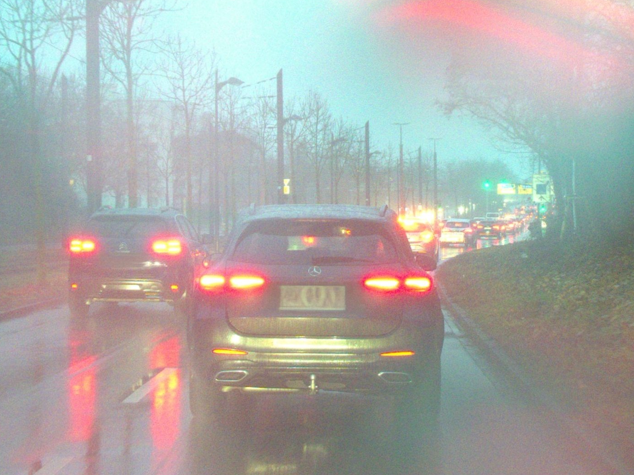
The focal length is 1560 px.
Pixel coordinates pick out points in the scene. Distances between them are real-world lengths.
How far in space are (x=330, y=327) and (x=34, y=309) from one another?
1303cm

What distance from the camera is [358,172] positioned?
10527 mm

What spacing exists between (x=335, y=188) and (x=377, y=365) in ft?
3.97

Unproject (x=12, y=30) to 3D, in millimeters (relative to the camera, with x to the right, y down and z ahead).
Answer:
(-5632, -3796, 29019)

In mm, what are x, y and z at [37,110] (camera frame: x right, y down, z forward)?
(-5317, -2400, 29850)

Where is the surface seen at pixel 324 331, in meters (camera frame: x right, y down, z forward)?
(0.05, 0.63, 10.53)

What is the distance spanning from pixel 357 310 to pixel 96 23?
69.6 feet

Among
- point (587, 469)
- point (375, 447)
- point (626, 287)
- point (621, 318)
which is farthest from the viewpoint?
point (626, 287)

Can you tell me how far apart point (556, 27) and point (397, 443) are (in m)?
17.5

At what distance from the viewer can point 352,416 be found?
10.4 meters

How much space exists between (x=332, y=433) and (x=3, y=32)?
802 inches

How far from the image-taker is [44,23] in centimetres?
3141

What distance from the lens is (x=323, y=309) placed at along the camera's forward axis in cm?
1052

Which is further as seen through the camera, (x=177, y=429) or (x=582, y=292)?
(x=582, y=292)

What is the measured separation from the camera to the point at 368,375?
34.3 feet

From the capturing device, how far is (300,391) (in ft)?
34.4

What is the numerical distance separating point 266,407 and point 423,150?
79.1 inches

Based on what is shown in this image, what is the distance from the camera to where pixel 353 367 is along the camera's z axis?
10419 mm

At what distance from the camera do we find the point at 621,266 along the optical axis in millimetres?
21554

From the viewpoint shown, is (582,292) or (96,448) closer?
(96,448)

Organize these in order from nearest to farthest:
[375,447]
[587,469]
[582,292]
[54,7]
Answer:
[587,469]
[375,447]
[582,292]
[54,7]

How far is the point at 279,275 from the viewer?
10518 millimetres
